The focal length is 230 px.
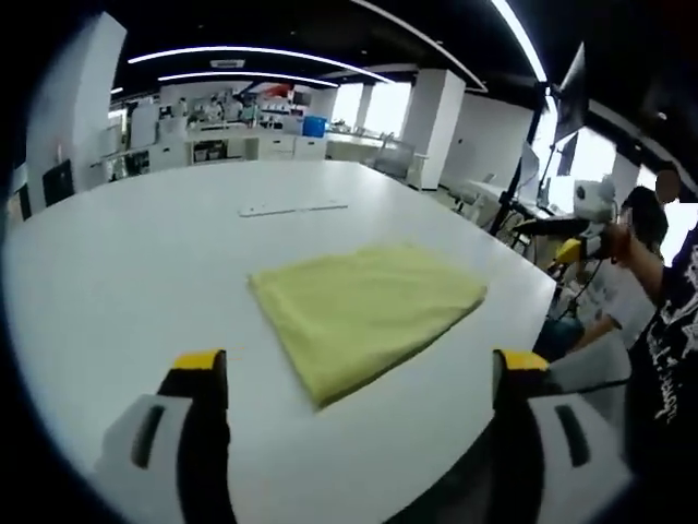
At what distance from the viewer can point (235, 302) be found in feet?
0.907

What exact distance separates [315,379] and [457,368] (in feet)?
0.594

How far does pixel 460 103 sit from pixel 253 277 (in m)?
5.157

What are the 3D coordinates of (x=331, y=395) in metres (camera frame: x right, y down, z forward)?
(-0.028, 0.140, 0.204)

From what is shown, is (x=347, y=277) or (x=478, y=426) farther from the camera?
(x=347, y=277)

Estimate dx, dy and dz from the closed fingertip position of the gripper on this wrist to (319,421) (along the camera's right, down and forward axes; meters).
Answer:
(-0.035, 0.106, 0.053)

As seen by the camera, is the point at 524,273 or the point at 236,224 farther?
the point at 524,273

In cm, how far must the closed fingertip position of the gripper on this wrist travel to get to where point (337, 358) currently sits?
13.7

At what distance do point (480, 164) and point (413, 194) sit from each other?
4.259 m

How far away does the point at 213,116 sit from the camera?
12.486 ft

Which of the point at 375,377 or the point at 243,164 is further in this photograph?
the point at 243,164

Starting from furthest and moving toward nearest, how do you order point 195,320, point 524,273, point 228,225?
point 524,273
point 228,225
point 195,320

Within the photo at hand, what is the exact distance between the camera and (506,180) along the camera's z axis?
376.0 centimetres

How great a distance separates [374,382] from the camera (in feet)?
0.747

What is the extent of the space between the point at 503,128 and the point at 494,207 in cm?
258.0

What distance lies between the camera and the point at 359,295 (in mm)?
344

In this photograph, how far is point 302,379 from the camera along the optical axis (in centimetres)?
21.3

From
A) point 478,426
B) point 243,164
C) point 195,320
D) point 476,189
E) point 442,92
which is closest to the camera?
point 478,426

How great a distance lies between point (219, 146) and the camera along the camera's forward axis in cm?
346.7

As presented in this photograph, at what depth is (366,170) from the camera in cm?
116.3

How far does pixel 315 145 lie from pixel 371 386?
262.6cm

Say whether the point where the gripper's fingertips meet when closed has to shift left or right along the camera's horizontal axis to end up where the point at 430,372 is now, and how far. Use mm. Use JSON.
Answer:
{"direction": "right", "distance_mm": 91}

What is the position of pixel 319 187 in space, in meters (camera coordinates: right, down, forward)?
(-0.134, -0.241, 0.755)

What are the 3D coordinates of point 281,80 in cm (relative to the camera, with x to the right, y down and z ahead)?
(-208.4, -484.3, 465.7)

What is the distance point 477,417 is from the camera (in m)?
0.196

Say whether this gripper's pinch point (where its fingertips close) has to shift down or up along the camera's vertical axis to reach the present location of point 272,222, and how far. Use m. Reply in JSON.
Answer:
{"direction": "up", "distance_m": 0.130}

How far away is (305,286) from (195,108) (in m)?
5.955
